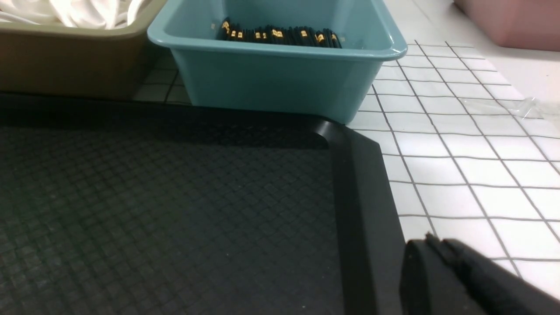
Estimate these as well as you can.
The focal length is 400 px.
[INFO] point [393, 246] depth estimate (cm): 23.9
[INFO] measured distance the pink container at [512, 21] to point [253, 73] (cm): 44.8
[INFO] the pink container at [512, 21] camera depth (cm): 59.1
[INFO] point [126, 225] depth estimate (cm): 27.8
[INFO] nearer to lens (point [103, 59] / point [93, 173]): point [93, 173]
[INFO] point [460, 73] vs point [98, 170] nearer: point [98, 170]
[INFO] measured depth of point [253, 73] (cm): 36.5
